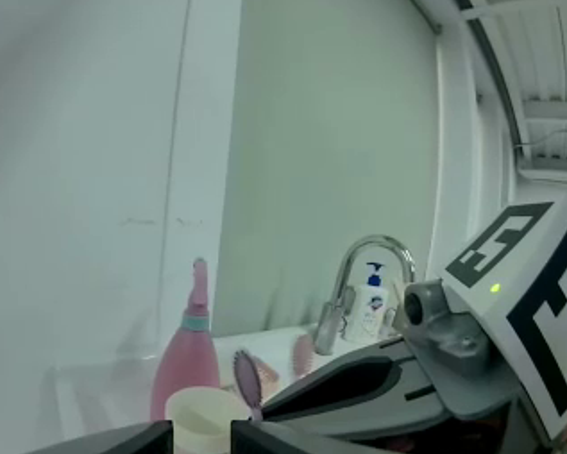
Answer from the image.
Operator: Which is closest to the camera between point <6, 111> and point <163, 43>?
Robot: point <6, 111>
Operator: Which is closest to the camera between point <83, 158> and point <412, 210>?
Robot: point <83, 158>
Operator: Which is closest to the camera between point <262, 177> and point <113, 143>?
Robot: point <113, 143>
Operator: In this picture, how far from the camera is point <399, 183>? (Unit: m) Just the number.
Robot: 1.204
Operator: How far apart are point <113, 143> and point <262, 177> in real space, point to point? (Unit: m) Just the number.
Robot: 0.398
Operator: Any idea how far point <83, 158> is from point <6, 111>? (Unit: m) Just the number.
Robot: 0.117
